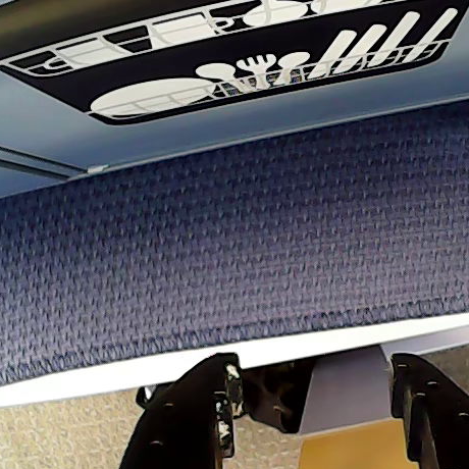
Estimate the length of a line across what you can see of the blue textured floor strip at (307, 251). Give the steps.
True size ≈ 8.5 cm
Endpoints: (289, 136), (320, 329)
Size in the image = √((320 − 289)² + (329 − 136)²) = 195 px
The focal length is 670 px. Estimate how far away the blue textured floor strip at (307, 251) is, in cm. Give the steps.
Depth = focal length × true size / size in the image = 670 × 8.5 / 195 = 29.2 cm
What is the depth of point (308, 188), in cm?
28.6
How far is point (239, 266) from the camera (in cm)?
29.0
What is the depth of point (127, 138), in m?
0.246
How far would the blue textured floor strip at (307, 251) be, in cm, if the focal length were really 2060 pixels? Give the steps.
Depth = focal length × true size / size in the image = 2060 × 8.5 / 195 = 89.8 cm
